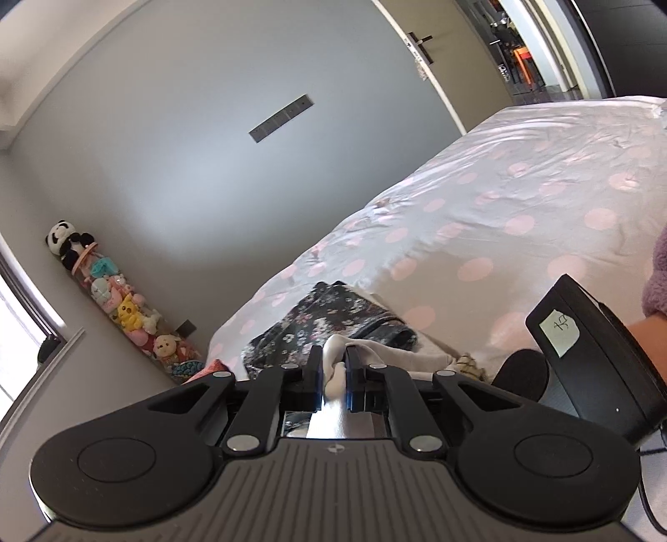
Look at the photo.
Q: Between the floral garment near (334, 317) and the polka-dot bed near (521, 200), what's the distance in feet?
A: about 1.7 ft
Q: Between the point at (270, 128) and the point at (198, 224), what's the distance in feet?
A: about 2.4 ft
Q: Between the point at (142, 314) and the point at (446, 528), what's the distance in feet?
A: about 6.7 ft
Q: Between the point at (138, 55) and the point at (237, 266), what's the distance in feet?
A: about 5.3 ft
Q: Who's closer to the camera, the floral garment near (334, 317) or the point at (237, 266)?
A: the floral garment near (334, 317)
